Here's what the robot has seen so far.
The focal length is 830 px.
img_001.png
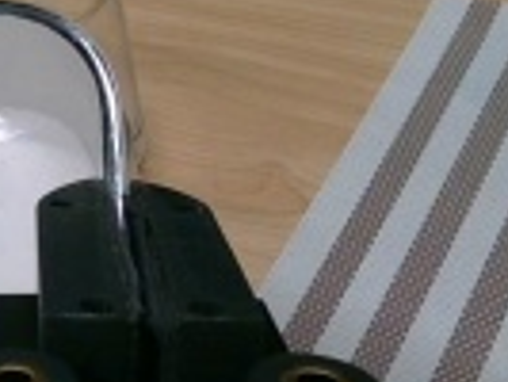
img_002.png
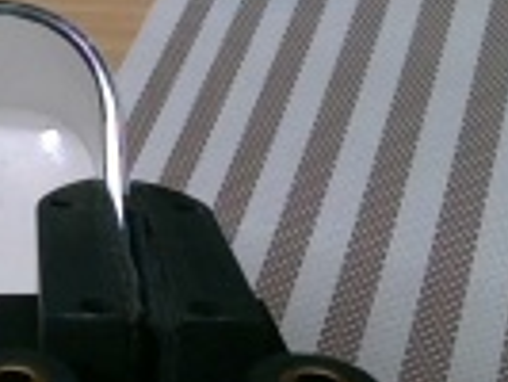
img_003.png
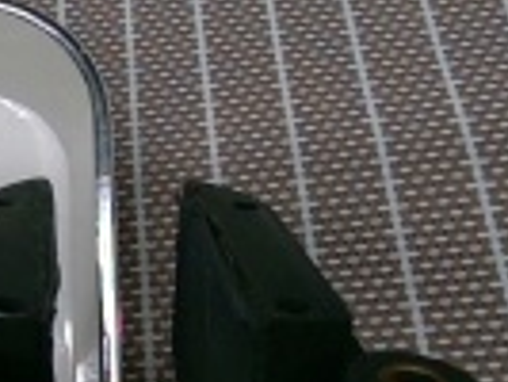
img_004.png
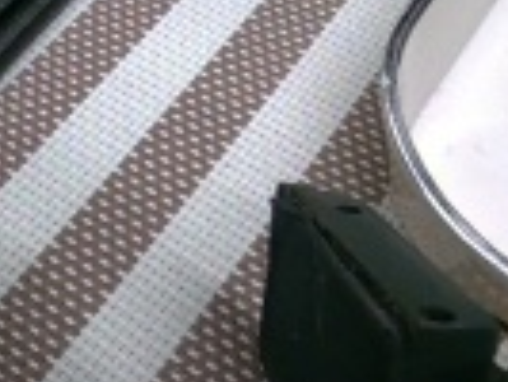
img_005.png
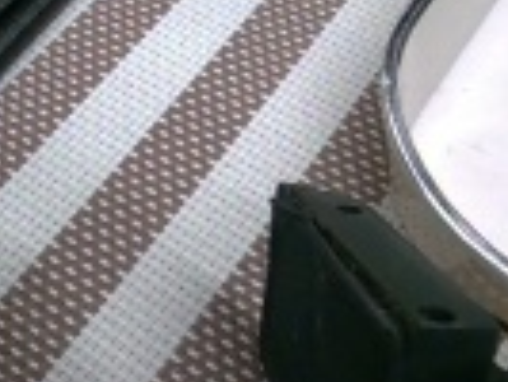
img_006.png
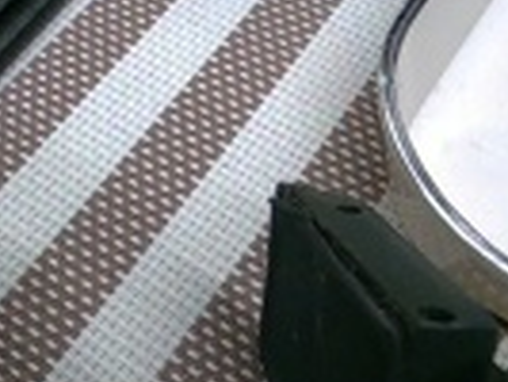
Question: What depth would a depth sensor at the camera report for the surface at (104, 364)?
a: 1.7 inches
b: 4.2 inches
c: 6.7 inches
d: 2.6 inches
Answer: b

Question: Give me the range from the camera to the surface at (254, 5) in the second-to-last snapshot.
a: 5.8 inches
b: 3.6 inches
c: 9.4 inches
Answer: a

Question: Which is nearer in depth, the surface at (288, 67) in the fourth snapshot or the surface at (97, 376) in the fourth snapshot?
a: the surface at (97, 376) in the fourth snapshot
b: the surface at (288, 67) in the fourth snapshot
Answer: a

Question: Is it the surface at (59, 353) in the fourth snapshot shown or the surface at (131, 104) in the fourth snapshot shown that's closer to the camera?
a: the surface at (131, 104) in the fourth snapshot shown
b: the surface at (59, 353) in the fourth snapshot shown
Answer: b

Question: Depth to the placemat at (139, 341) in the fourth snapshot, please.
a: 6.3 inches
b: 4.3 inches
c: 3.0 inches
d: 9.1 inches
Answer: b

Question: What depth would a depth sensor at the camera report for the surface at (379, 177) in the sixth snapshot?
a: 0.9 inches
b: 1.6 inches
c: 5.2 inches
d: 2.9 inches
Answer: c

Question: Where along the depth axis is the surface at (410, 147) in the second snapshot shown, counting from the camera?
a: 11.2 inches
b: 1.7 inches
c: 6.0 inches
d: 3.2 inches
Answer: a

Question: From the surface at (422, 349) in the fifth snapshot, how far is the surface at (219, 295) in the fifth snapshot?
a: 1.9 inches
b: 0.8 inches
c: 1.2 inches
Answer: a

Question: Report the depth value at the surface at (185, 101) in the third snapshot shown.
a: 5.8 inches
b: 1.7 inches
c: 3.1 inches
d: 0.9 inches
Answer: a

